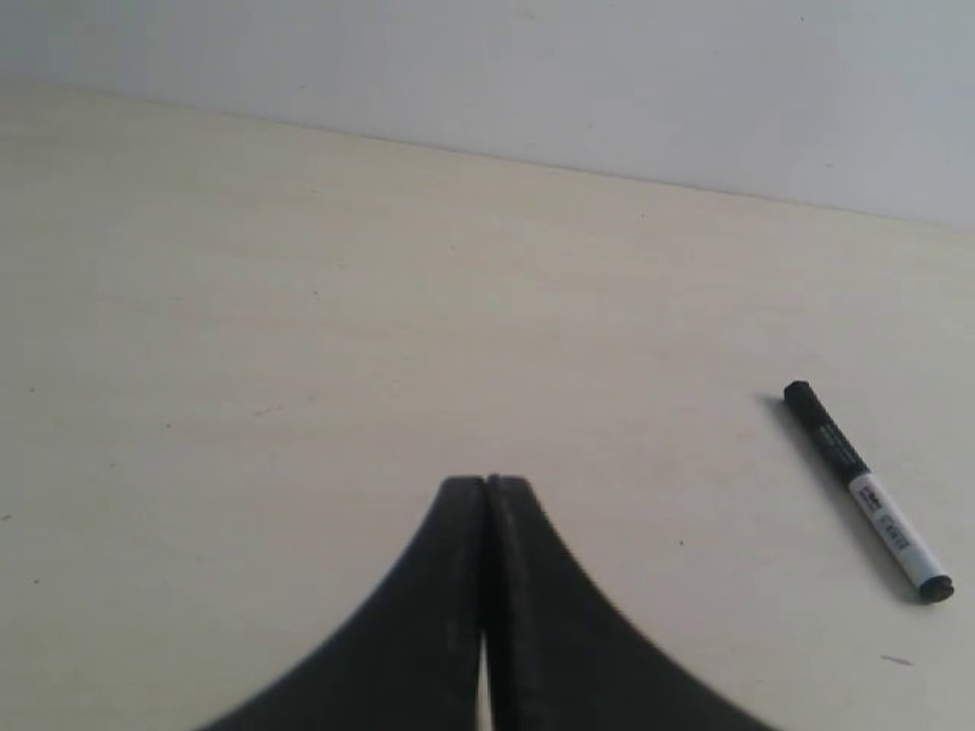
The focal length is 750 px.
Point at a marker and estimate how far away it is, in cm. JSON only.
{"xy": [930, 577], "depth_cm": 35.3}
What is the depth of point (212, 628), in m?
0.28
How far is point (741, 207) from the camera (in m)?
0.71
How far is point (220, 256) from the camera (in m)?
0.47
